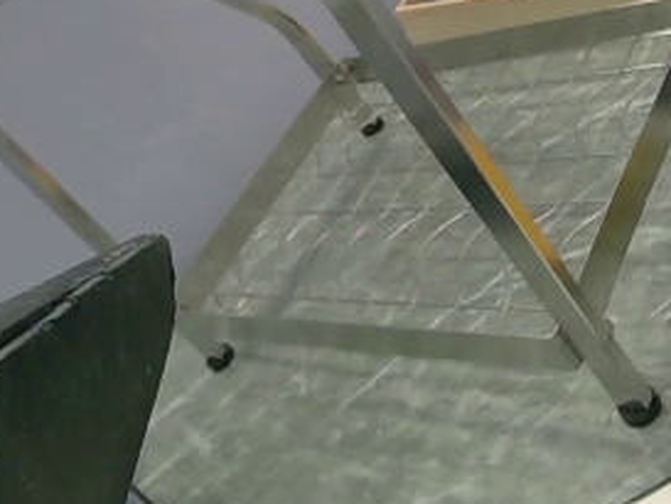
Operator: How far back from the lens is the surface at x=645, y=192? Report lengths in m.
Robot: 0.518 m
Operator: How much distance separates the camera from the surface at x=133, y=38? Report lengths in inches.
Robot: 36.2 in
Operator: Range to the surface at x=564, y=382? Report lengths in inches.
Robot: 22.3 in
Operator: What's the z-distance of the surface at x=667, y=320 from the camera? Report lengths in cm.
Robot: 54.7 cm
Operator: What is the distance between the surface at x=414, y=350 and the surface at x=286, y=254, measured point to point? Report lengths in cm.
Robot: 29.3 cm
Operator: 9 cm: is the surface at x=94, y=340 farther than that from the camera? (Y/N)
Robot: Y
